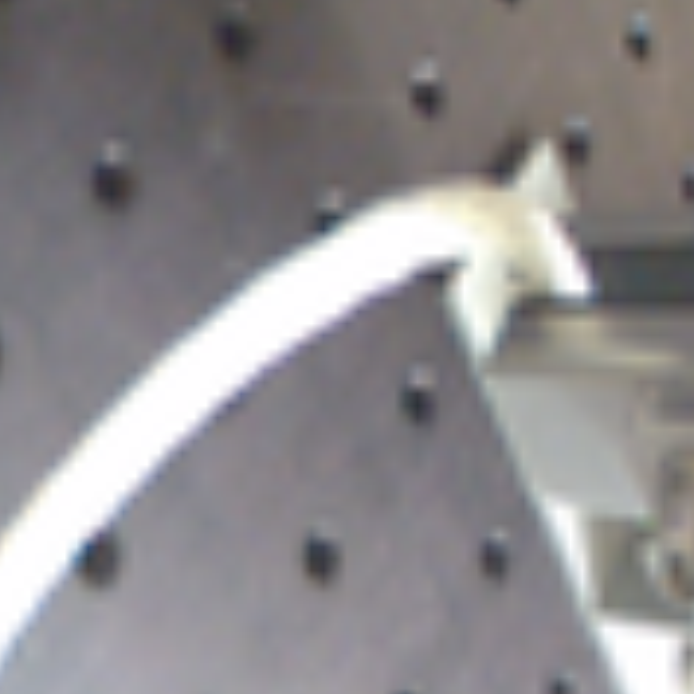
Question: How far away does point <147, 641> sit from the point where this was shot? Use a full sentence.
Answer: From the lens, point <147, 641> is about 15.1 centimeters away.

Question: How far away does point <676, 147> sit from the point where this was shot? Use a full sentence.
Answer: From the lens, point <676, 147> is about 22.5 centimeters away.

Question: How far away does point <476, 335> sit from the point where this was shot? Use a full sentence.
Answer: From the lens, point <476, 335> is about 18.6 centimeters away.

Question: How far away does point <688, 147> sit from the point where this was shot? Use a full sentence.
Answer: From the lens, point <688, 147> is about 22.8 centimeters away.

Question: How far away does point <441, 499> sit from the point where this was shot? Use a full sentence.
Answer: From the lens, point <441, 499> is about 18.4 centimeters away.

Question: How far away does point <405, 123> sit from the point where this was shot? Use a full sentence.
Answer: From the lens, point <405, 123> is about 18.2 centimeters away.

